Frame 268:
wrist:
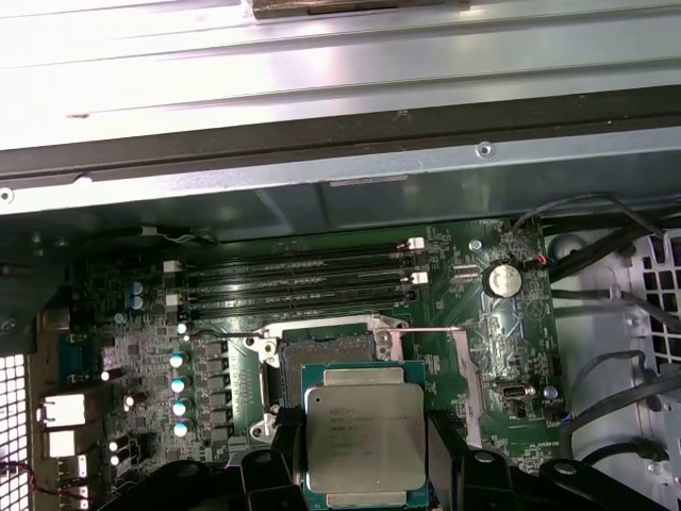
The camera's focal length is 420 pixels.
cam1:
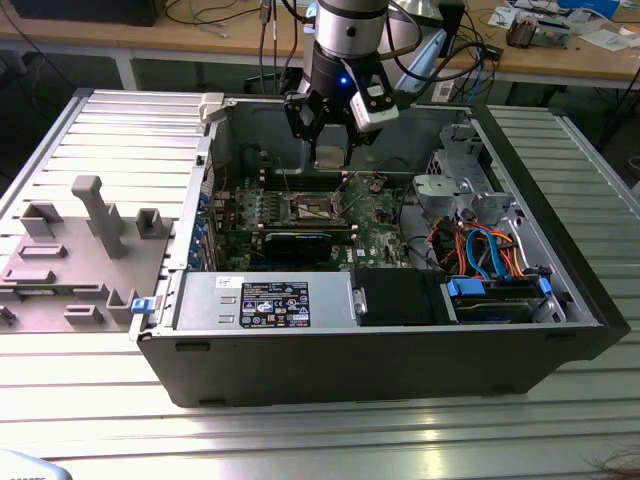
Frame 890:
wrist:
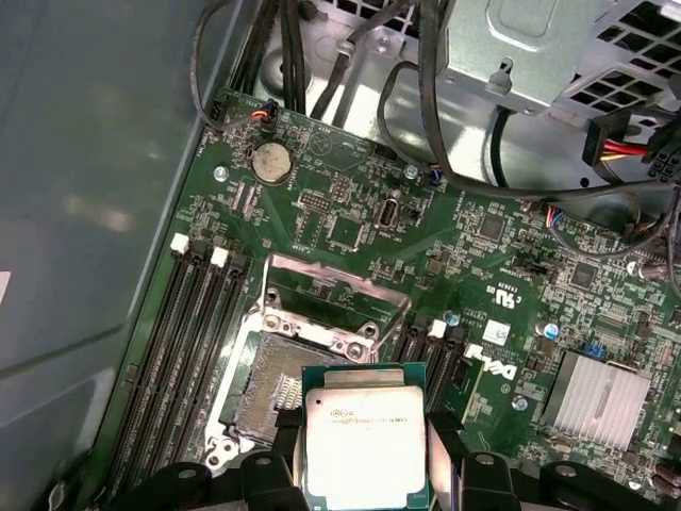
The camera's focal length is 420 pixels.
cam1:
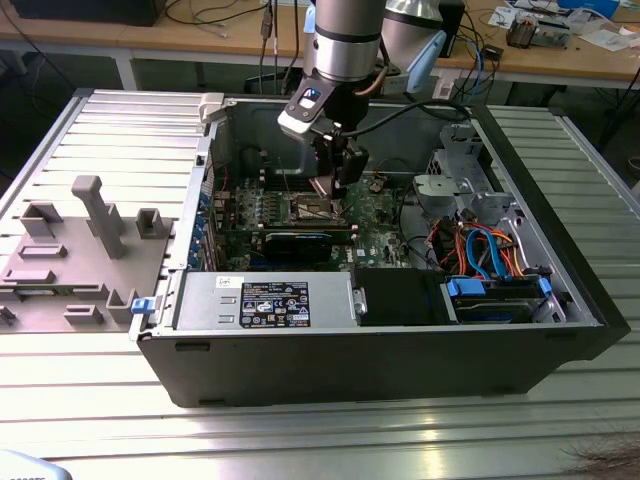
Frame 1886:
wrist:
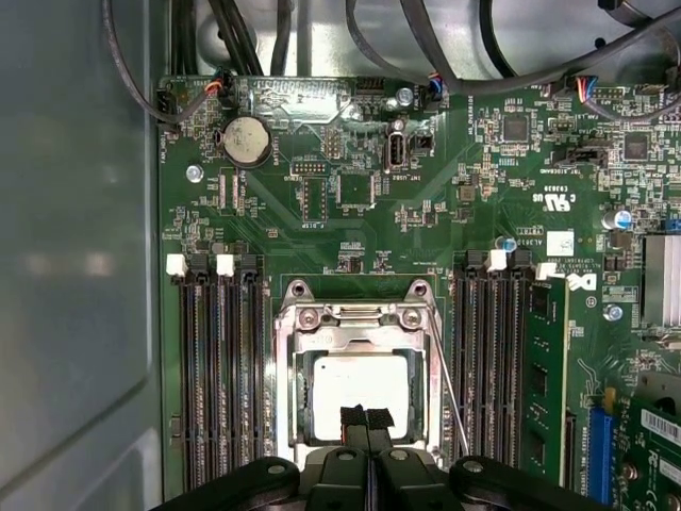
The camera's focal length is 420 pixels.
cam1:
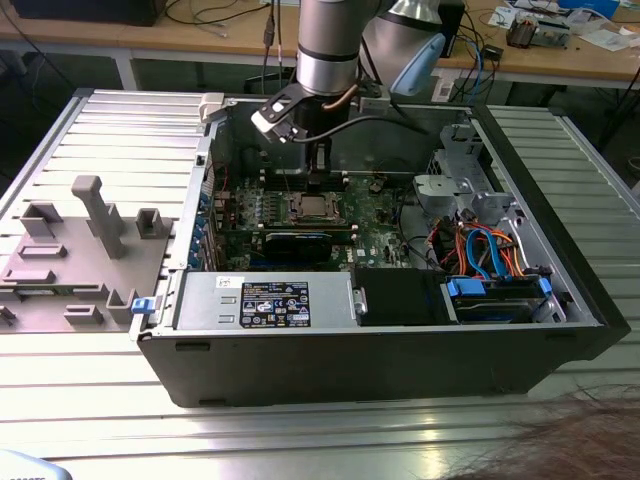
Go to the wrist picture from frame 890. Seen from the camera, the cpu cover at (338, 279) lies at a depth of 8.9 inches.
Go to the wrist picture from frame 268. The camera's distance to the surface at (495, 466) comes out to 4.1 inches.
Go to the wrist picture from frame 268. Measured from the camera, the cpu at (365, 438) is 5.8 inches away.
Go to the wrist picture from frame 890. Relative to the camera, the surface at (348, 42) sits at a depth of 9.2 inches.
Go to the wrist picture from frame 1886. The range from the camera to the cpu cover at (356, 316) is 7.4 inches.
